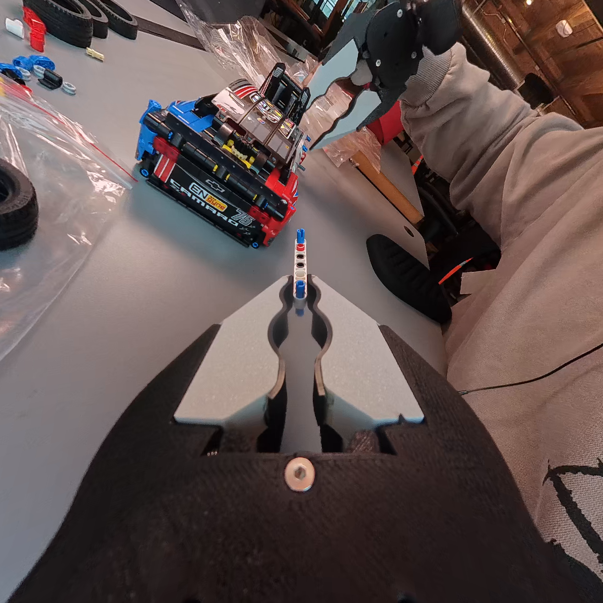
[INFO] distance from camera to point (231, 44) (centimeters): 43.6
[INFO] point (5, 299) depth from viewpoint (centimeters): 10.7
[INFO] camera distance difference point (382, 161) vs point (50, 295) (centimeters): 67.2
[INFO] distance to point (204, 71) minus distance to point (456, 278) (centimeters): -236.9
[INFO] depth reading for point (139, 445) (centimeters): 5.8
